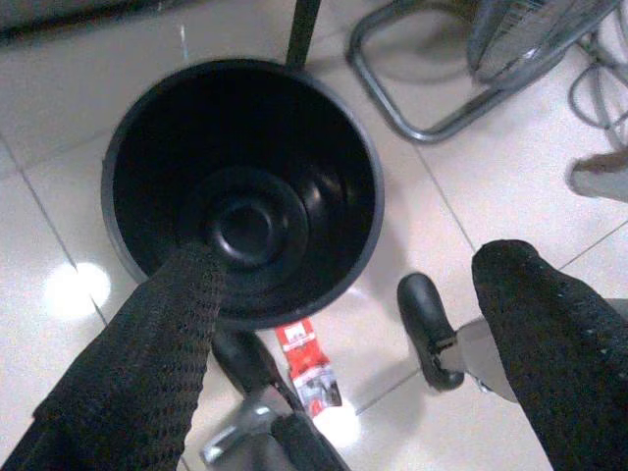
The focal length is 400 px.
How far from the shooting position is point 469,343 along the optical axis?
46.6 centimetres

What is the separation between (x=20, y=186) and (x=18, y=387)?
263 mm

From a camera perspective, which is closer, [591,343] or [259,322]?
[591,343]

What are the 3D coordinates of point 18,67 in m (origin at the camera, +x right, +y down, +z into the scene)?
(-0.419, -0.235, 0.557)

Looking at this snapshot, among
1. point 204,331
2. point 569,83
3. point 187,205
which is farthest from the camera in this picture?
point 569,83

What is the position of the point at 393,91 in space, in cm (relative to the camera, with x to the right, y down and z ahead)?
(13.1, -24.4, 68.0)

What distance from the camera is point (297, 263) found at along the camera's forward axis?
0.589 metres

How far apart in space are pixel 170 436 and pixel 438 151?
2.250 feet

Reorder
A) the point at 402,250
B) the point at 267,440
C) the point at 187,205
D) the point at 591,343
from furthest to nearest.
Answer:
the point at 402,250
the point at 187,205
the point at 267,440
the point at 591,343

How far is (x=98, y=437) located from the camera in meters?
0.053

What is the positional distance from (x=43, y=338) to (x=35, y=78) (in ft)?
1.187

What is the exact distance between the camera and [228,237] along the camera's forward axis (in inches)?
23.17

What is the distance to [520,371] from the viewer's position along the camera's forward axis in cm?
8.1

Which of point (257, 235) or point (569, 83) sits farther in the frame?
point (569, 83)

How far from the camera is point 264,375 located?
54.4 centimetres

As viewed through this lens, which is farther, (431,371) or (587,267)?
(587,267)

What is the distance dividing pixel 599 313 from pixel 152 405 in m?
0.075

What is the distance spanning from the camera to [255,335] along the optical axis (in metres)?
0.582

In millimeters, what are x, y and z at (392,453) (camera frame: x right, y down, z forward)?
(115, 337, 612)

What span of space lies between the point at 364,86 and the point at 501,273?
24.95 inches

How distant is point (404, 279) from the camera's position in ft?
2.108

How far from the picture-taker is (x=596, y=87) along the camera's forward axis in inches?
30.27

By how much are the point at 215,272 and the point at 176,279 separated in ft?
0.051
